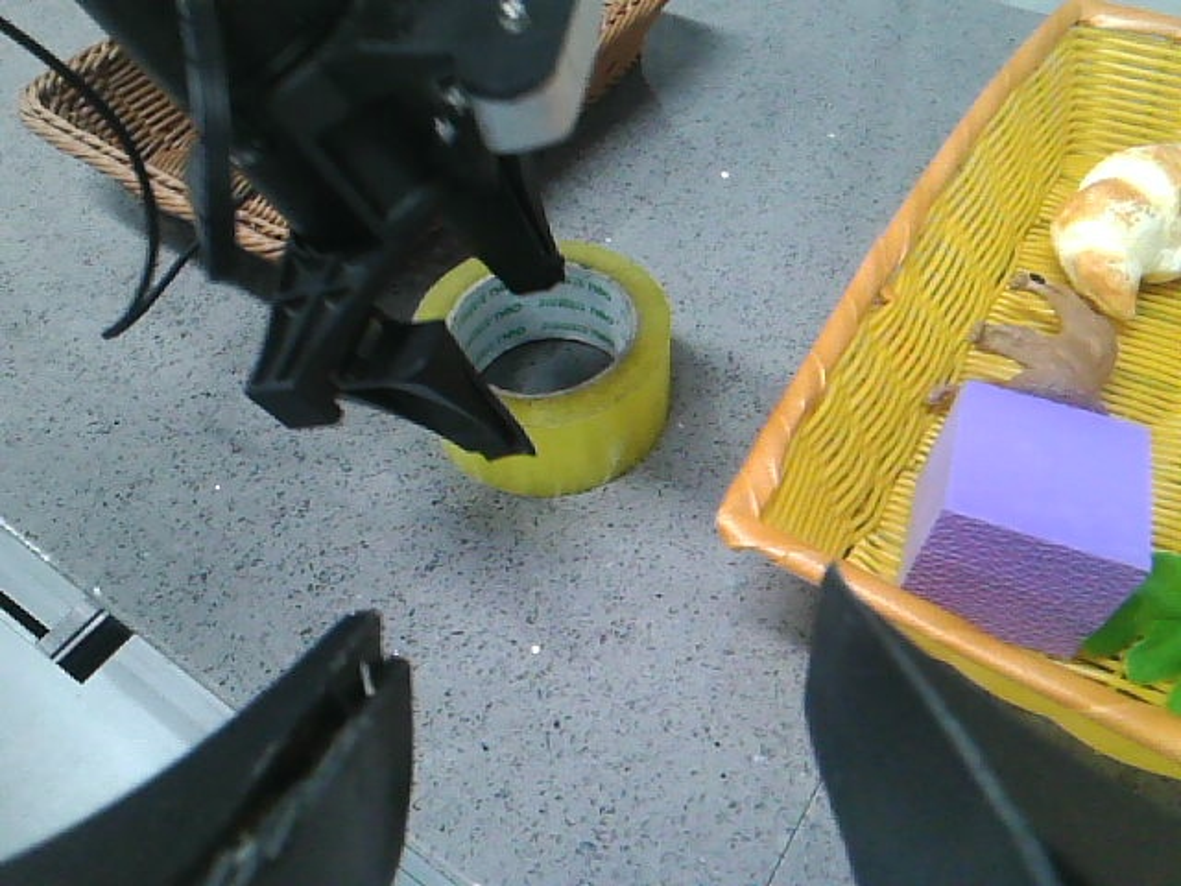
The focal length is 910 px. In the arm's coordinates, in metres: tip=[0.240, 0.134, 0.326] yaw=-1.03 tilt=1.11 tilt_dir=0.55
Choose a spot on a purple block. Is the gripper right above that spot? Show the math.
Purple block: at (1030, 517)
Where the gripper would land: below the image
Error right in the image ≈ 0.125 m
Error up in the image ≈ 0.111 m
Image right, in the arm's axes = (cos(yaw), sin(yaw)) = (cos(-1.03), sin(-1.03)) = (0.515, -0.857)
Image up, in the arm's axes = (-sin(yaw), cos(yaw)) = (0.857, 0.515)
Move = error right * image right + error up * image up = 0.125 * (0.515, -0.857) + 0.111 * (0.857, 0.515) = (0.160, -0.050) m
New position = tip + move = (0.240, 0.134) + (0.160, -0.050) = (0.400, 0.084) m
Distance to move = sqrt(0.160^2 + (-0.050)^2) = 0.168 m
Lined up (within 0.02 m)? 0.168 >= 0.02, so no
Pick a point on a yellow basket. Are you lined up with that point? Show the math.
Yellow basket: at (822, 490)
Where the gripper would land: below the image
Error right in the image ≈ 0.073 m
Error up in the image ≈ 0.147 m
Image right, in the arm's axes = (cos(yaw), sin(yaw)) = (cos(-1.03), sin(-1.03)) = (0.515, -0.857)
Image up, in the arm's axes = (-sin(yaw), cos(yaw)) = (0.857, 0.515)
Move = error right * image right + error up * image up = 0.073 * (0.515, -0.857) + 0.147 * (0.857, 0.515) = (0.164, 0.013) m
New position = tip + move = (0.240, 0.134) + (0.164, 0.013) = (0.404, 0.147) m
Distance to move = sqrt(0.164^2 + 0.013^2) = 0.165 m
Lined up (within 0.02 m)? 0.165 >= 0.02, so no
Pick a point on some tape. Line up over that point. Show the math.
Tape: at (593, 429)
Where the gripper would land: below the image
Error right in the image ≈ -0.008 m
Error up in the image ≈ 0.187 m
Image right, in the arm's axes = (cos(yaw), sin(yaw)) = (cos(-1.03), sin(-1.03)) = (0.515, -0.857)
Image up, in the arm's axes = (-sin(yaw), cos(yaw)) = (0.857, 0.515)
Move = error right * image right + error up * image up = -0.008 * (0.515, -0.857) + 0.187 * (0.857, 0.515) = (0.156, 0.103) m
New position = tip + move = (0.240, 0.134) + (0.156, 0.103) = (0.396, 0.237) m
Distance to move = sqrt(0.156^2 + 0.103^2) = 0.187 m
Lined up already (within 0.02 m)? 0.187 >= 0.02, so no
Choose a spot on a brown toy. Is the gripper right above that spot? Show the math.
Brown toy: at (1067, 364)
Where the gripper would land: below the image
Error right in the image ≈ 0.180 m
Error up in the image ≈ 0.206 m
Image right, in the arm's axes = (cos(yaw), sin(yaw)) = (cos(-1.03), sin(-1.03)) = (0.515, -0.857)
Image up, in the arm's axes = (-sin(yaw), cos(yaw)) = (0.857, 0.515)
Move = error right * image right + error up * image up = 0.180 * (0.515, -0.857) + 0.206 * (0.857, 0.515) = (0.269, -0.048) m
New position = tip + move = (0.240, 0.134) + (0.269, -0.048) = (0.509, 0.086) m
Distance to move = sqrt(0.269^2 + (-0.048)^2) = 0.273 m
Lined up (within 0.02 m)? 0.273 >= 0.02, so no
